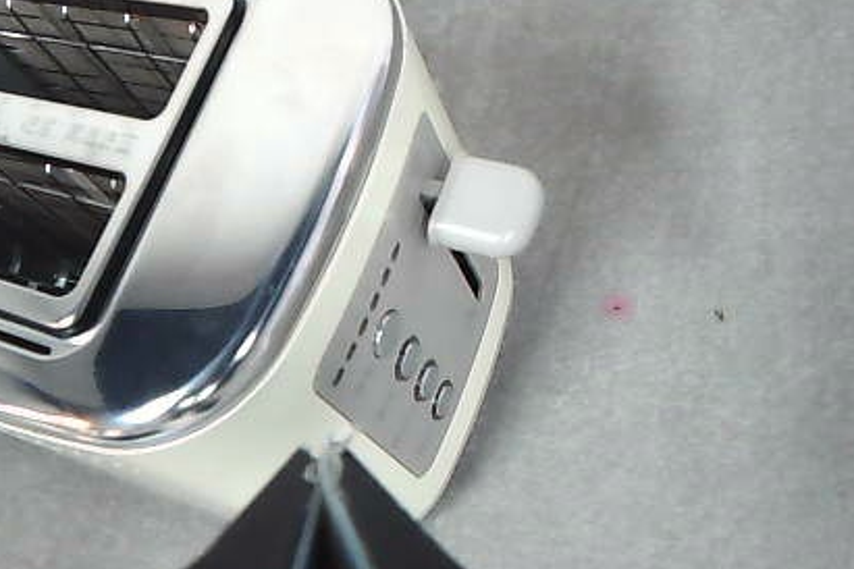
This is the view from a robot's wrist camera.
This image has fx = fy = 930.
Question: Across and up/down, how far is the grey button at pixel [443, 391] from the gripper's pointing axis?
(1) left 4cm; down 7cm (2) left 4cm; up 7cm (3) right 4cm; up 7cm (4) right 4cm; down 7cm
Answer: (4)

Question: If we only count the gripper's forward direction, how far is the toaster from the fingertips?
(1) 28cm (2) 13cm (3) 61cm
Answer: (2)

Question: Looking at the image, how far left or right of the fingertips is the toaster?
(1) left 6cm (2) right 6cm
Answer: (1)

